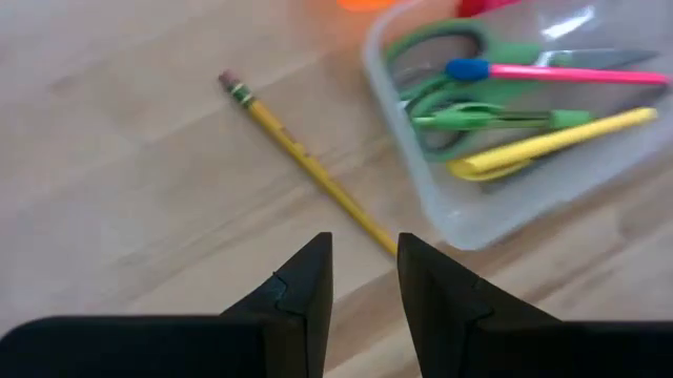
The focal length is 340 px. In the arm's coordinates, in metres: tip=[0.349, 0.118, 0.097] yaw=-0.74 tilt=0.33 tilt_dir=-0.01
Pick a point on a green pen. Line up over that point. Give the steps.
Green pen: pixel (494, 119)
Going straight down, the gripper lands at: (316, 204)
Offset right in the picture ≈ 0.101 m
Offset up in the picture ≈ 0.049 m
Picture right, in the arm's axes = (cos(yaw), sin(yaw)) = (cos(-0.74), sin(-0.74)) = (0.738, -0.674)
Picture up, in the arm's axes = (-sin(yaw), cos(yaw)) = (0.674, 0.738)
Move = offset right × picture right + offset up × picture up = 0.101 × (0.738, -0.674) + 0.049 × (0.674, 0.738) = (0.108, -0.032) m
New position = tip + move = (0.349, 0.118) + (0.108, -0.032) = (0.457, 0.086) m
Length of the move = √(0.108² + (-0.032)²) = 0.113 m
Lined up to begin with (within 0.02 m)? 0.113 ≥ 0.02, so no
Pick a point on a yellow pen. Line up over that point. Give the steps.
Yellow pen: pixel (552, 142)
Going straight down, the gripper lands at: (316, 204)
Offset right in the picture ≈ 0.143 m
Offset up in the picture ≈ 0.036 m
Picture right, in the arm's axes = (cos(yaw), sin(yaw)) = (cos(-0.74), sin(-0.74)) = (0.738, -0.674)
Picture up, in the arm's axes = (-sin(yaw), cos(yaw)) = (0.674, 0.738)
Move = offset right × picture right + offset up × picture up = 0.143 × (0.738, -0.674) + 0.036 × (0.674, 0.738) = (0.130, -0.070) m
New position = tip + move = (0.349, 0.118) + (0.130, -0.070) = (0.479, 0.048) m
Length of the move = √(0.130² + (-0.070)²) = 0.148 m
Lined up to begin with (within 0.02 m)? 0.148 ≥ 0.02, so no
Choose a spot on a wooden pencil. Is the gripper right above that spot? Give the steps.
Wooden pencil: pixel (306, 163)
Going straight down, the gripper lands at: (316, 204)
Offset right in the picture ≈ -0.007 m
Offset up in the picture ≈ 0.025 m
Picture right, in the arm's axes = (cos(yaw), sin(yaw)) = (cos(-0.74), sin(-0.74)) = (0.738, -0.674)
Picture up, in the arm's axes = (-sin(yaw), cos(yaw)) = (0.674, 0.738)
Move = offset right × picture right + offset up × picture up = -0.007 × (0.738, -0.674) + 0.025 × (0.674, 0.738) = (0.012, 0.023) m
New position = tip + move = (0.349, 0.118) + (0.012, 0.023) = (0.361, 0.141) m
Length of the move = √(0.012² + 0.023²) = 0.026 m
Lined up (within 0.02 m)? 0.026 ≥ 0.02, so no
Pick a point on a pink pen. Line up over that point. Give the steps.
Pink pen: pixel (556, 72)
Going straight down, the gripper lands at: (316, 204)
Offset right in the picture ≈ 0.137 m
Offset up in the picture ≈ 0.077 m
Picture right, in the arm's axes = (cos(yaw), sin(yaw)) = (cos(-0.74), sin(-0.74)) = (0.738, -0.674)
Picture up, in the arm's axes = (-sin(yaw), cos(yaw)) = (0.674, 0.738)
Move = offset right × picture right + offset up × picture up = 0.137 × (0.738, -0.674) + 0.077 × (0.674, 0.738) = (0.153, -0.036) m
New position = tip + move = (0.349, 0.118) + (0.153, -0.036) = (0.502, 0.082) m
Length of the move = √(0.153² + (-0.036)²) = 0.157 m
Lined up to begin with (within 0.02 m)? 0.157 ≥ 0.02, so no
